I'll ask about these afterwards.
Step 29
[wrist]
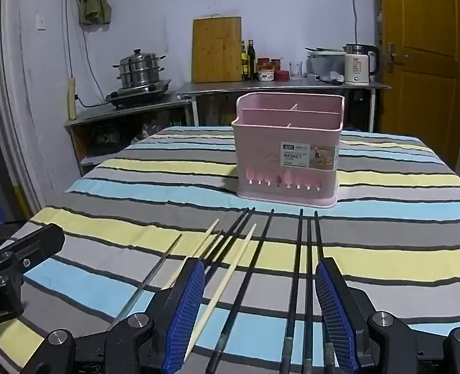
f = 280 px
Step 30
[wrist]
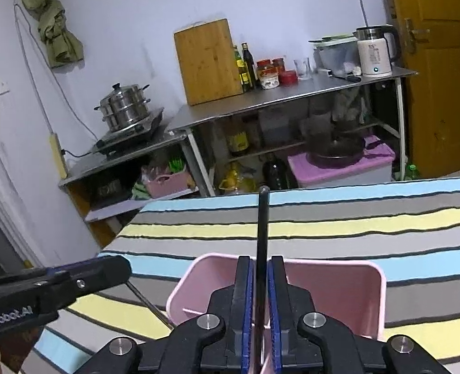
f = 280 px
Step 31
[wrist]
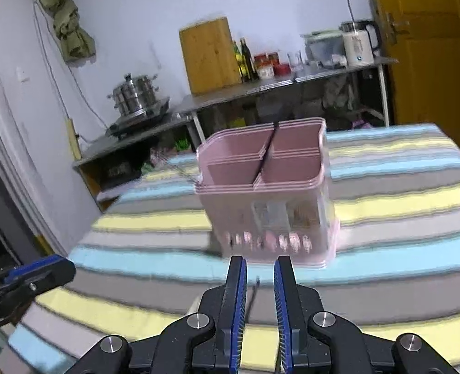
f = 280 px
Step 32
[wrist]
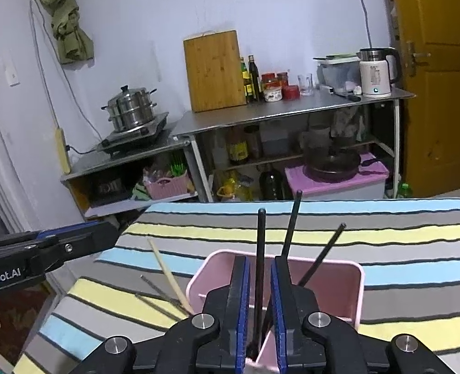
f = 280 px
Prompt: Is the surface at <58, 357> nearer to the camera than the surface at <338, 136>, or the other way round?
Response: The surface at <58, 357>

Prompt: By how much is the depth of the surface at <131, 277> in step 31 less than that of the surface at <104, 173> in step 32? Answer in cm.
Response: 109.6 centimetres

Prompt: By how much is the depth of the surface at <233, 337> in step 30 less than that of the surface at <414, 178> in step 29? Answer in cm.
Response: 33.3 centimetres

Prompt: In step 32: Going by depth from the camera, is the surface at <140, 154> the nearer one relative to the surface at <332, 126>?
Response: Yes

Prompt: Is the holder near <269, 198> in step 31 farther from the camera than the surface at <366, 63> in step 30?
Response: No

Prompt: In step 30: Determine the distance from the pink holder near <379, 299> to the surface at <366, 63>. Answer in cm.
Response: 123.2 centimetres

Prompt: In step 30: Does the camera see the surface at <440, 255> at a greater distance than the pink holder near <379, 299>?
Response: Yes

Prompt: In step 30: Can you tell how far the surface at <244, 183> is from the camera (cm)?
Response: 162.6 centimetres

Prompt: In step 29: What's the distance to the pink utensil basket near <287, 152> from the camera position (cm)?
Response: 36.0 centimetres

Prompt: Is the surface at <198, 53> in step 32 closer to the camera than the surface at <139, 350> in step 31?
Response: No

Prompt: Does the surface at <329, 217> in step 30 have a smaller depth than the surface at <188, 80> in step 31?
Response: Yes

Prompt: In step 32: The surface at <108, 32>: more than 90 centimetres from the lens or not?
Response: Yes

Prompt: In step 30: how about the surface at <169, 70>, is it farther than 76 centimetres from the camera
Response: Yes

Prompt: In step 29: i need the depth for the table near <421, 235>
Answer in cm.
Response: 28.2 centimetres

